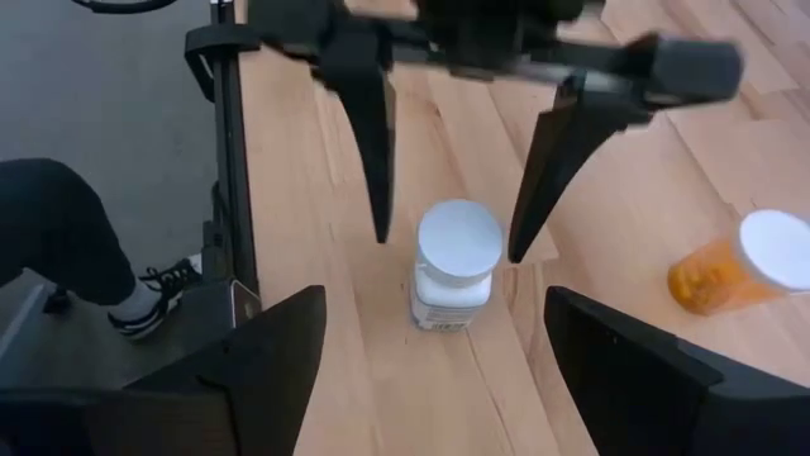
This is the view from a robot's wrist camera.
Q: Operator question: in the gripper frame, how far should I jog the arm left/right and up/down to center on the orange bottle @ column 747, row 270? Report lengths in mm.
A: It's 165 millimetres right and 36 millimetres down in the gripper's frame.
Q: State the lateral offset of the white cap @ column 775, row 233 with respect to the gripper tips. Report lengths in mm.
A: Estimate: 182 millimetres right.
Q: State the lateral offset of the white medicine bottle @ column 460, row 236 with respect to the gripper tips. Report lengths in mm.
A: Estimate: 14 millimetres right.
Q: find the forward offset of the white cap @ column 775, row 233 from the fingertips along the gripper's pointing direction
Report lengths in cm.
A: I'd say 10.2 centimetres.
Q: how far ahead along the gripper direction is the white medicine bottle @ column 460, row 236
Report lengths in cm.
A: I'd say 7.5 centimetres.
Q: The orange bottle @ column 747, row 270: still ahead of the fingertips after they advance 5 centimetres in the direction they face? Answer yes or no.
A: Yes
